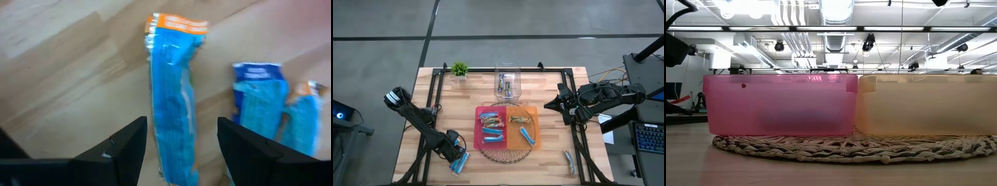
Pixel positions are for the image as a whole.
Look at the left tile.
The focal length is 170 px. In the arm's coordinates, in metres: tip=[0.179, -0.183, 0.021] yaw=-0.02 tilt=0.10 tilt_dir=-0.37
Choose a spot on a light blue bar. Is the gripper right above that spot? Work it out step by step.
Light blue bar: pixel (173, 98)
Where the gripper would land: (182, 123)
Gap right in the image: about -0.006 m
Gap up in the image: about 0.020 m
Image right, in the arm's axes = (cos(yaw), sin(yaw)) = (cos(-0.02), sin(-0.02)) = (1.000, -0.020)
Image up, in the arm's axes = (-sin(yaw), cos(yaw)) = (0.020, 1.000)
Move = gap right * image right + gap up * image up = -0.006 * (1.000, -0.020) + 0.020 * (0.020, 1.000) = (-0.006, 0.020) m
New position = tip + move = (0.179, -0.183) + (-0.006, 0.020) = (0.173, -0.163) m
Distance to move = sqrt((-0.006)^2 + 0.020^2) = 0.021 m
Lined up (within 0.02 m)? 0.021 >= 0.02, so no
